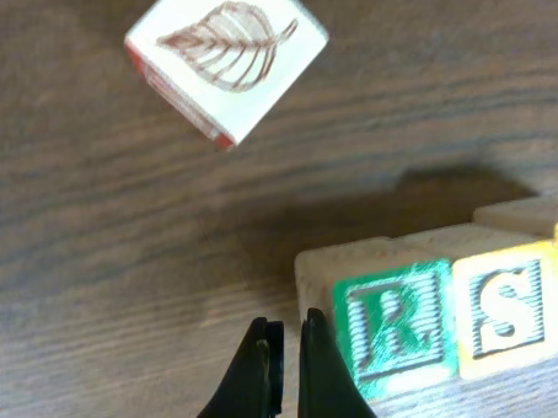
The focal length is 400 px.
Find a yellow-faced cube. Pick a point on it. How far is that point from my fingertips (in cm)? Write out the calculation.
Where the fingertips would meet: pixel (273, 338), depth ≈ 9.5 cm
Yellow-faced cube: pixel (510, 327), depth ≈ 10.0 cm
Forward = object depth - fingertip depth = 10.0 - 9.5 = 0.5 cm
Right of the fingertips ≈ 6.0 cm
Down from the fingertips ≈ -0.1 cm
Total distance = √(forward² + right² + down²) = √(0.5² + 6.0² + (-0.1)²) = 6.0 cm
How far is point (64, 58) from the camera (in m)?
0.103
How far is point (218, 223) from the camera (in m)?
0.114
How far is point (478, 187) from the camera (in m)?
0.131
